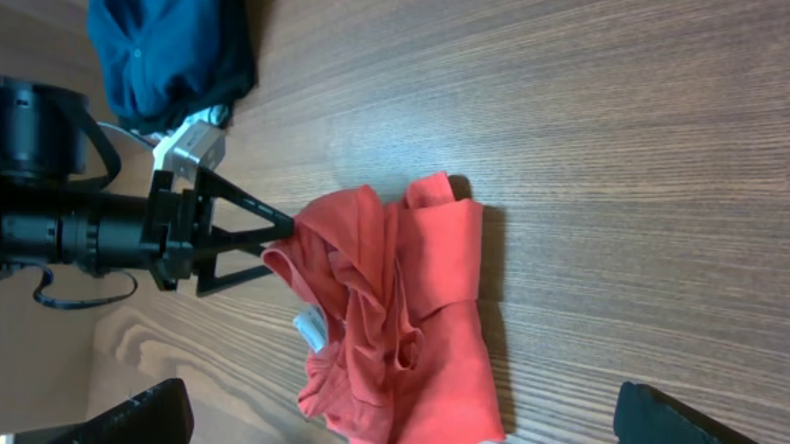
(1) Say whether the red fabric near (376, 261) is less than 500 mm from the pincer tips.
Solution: yes
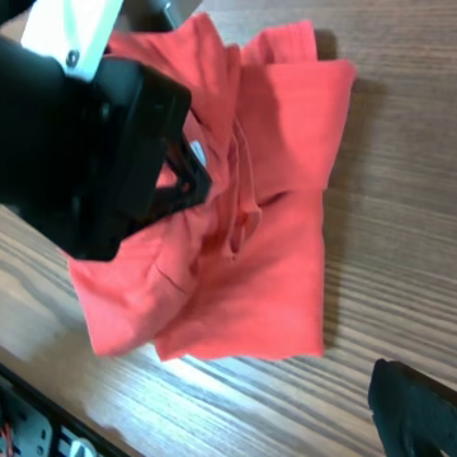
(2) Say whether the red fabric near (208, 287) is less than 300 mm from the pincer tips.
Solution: yes
